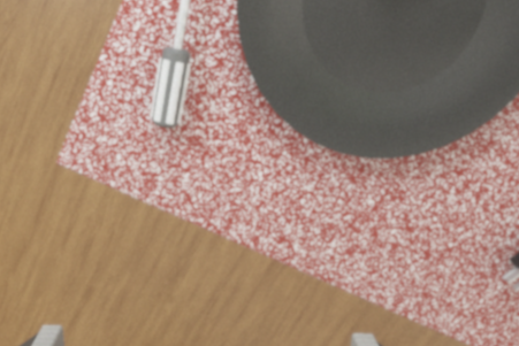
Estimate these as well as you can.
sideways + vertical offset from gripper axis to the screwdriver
Left by 0.030 metres, up by 0.049 metres
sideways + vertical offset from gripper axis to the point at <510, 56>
Right by 0.246 metres, up by 0.060 metres
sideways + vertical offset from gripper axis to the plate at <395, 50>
Right by 0.155 metres, up by 0.065 metres
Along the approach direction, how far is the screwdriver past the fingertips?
~0.270 metres
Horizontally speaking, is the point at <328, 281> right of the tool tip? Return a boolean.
True
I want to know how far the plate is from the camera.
~0.387 metres
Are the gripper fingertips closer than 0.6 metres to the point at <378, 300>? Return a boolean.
True
